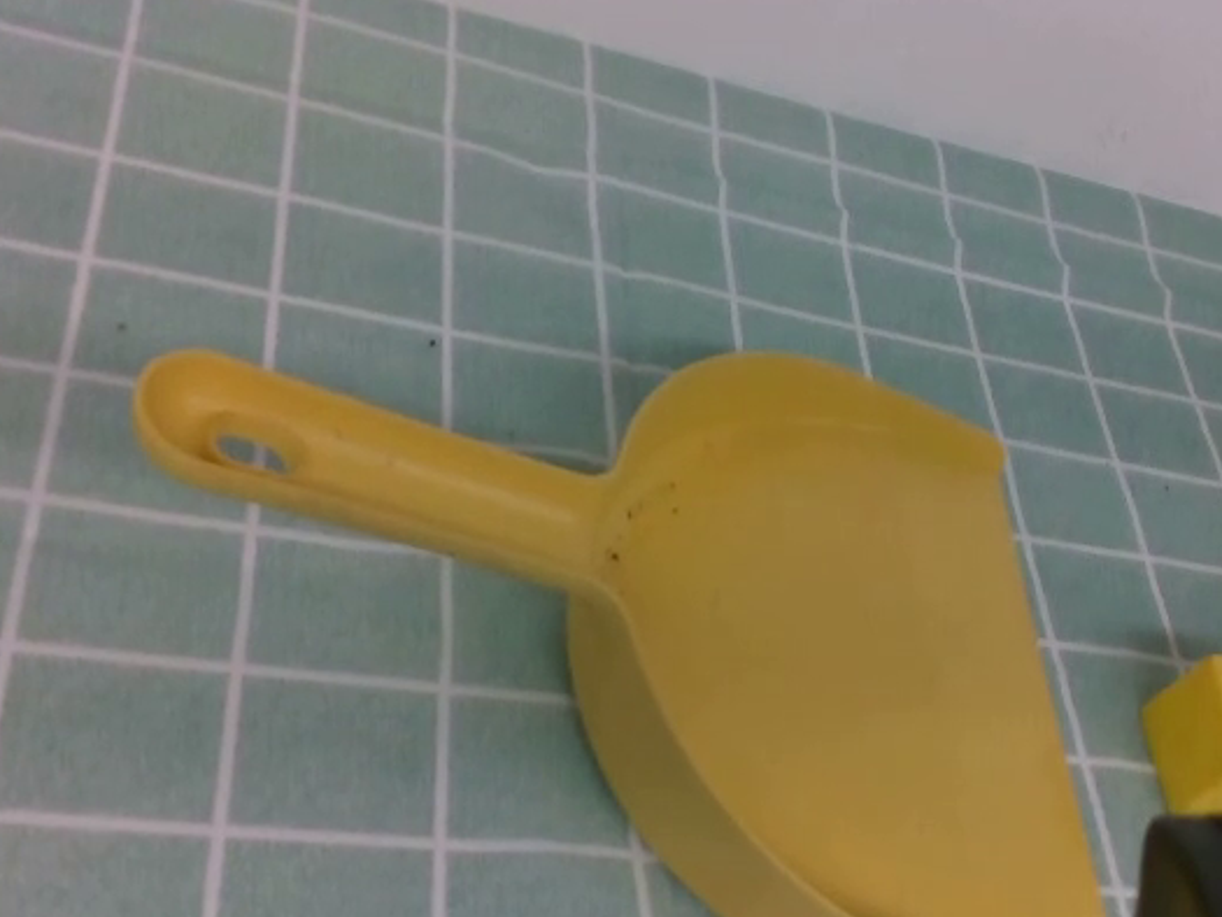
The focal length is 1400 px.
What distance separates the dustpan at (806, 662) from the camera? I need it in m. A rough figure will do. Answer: 0.40
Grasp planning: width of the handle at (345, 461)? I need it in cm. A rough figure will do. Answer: 3
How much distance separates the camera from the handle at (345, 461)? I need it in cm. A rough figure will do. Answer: 30
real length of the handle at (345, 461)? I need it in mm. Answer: 105
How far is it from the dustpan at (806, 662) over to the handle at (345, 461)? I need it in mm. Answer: 149
